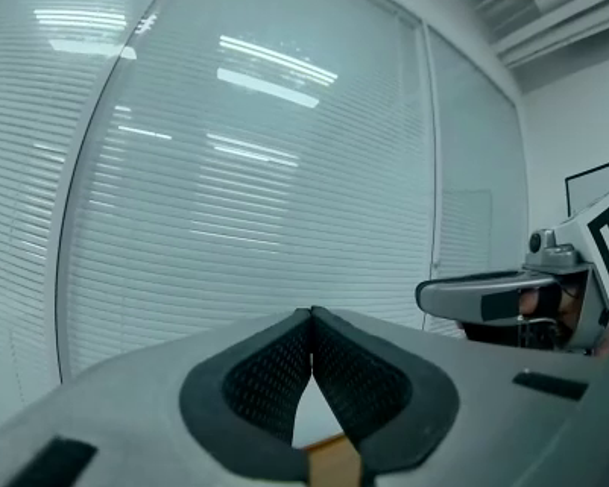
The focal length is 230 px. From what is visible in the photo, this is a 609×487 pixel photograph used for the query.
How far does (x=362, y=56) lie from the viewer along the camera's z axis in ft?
2.09

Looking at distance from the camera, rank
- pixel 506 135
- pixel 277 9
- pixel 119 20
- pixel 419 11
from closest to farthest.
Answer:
pixel 119 20 < pixel 277 9 < pixel 419 11 < pixel 506 135

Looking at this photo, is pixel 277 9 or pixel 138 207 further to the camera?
pixel 277 9

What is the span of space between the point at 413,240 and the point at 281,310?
483mm

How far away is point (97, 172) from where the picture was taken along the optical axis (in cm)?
39.4

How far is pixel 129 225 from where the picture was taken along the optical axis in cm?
44.0

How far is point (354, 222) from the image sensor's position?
0.65m

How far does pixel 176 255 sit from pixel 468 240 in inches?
41.44

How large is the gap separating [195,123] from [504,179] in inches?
60.50

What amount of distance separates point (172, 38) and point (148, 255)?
576 mm

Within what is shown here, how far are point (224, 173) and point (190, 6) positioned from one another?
0.55 metres

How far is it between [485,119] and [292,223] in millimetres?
1269

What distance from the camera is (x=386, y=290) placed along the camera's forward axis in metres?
0.71

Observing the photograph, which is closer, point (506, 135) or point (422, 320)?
point (422, 320)

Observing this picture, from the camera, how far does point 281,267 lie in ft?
1.91

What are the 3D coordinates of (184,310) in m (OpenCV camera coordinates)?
(-0.278, 0.165, 0.506)

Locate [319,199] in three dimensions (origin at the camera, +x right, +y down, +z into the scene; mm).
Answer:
(42, -118, 607)

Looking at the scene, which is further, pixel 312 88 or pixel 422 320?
pixel 422 320

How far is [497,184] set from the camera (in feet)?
3.24

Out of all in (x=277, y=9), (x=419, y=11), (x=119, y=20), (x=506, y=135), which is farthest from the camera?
(x=506, y=135)

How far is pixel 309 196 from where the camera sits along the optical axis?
595mm

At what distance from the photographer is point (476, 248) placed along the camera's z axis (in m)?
0.89

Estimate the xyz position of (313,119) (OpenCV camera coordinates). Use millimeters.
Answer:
(27, -352, 584)
